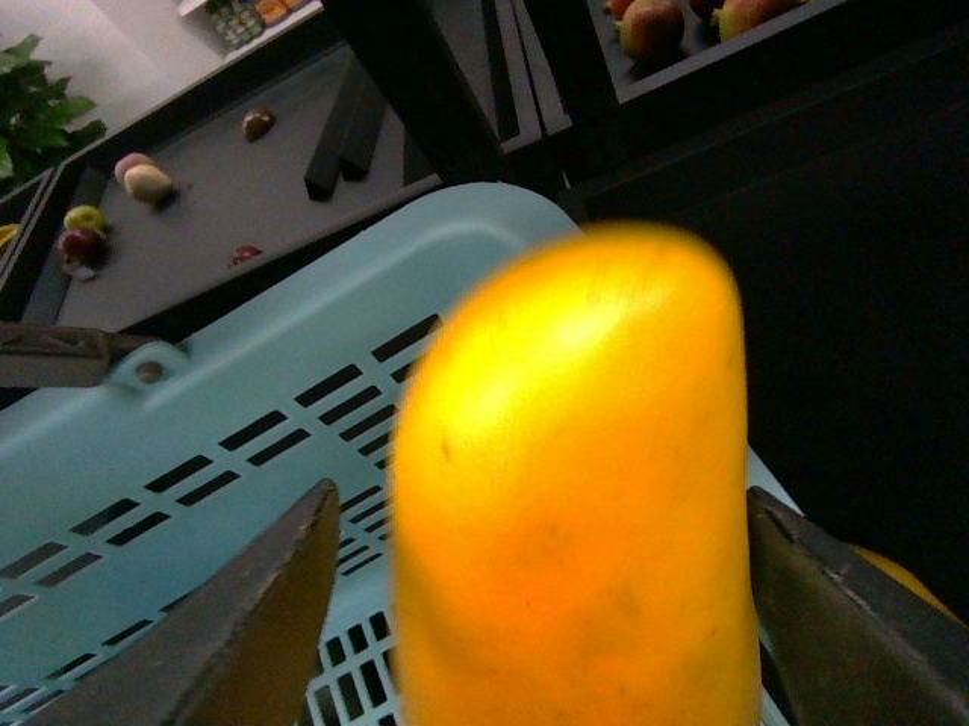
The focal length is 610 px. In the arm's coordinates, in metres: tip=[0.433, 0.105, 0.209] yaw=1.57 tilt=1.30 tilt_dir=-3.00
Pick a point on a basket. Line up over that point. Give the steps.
Basket: pixel (137, 484)
Going straight down, the gripper lands at: (532, 505)
Error right in the picture ≈ -0.145 m
Error up in the picture ≈ 0.053 m
Picture right, in the arm's axes = (cos(yaw), sin(yaw)) = (cos(1.57), sin(1.57)) = (0.001, 1.000)
Picture up, in the arm's axes = (-sin(yaw), cos(yaw)) = (-1.000, 0.001)
Move = error right × picture right + error up × picture up = -0.145 × (0.001, 1.000) + 0.053 × (-1.000, 0.001) = (-0.053, -0.145) m
Goal = tip + move = (0.433, 0.105) + (-0.053, -0.145) = (0.380, -0.040) m
Distance to move = √((-0.053)² + (-0.145)²) = 0.154 m
Lined up already (within 0.02 m)? 0.154 ≥ 0.02, so no
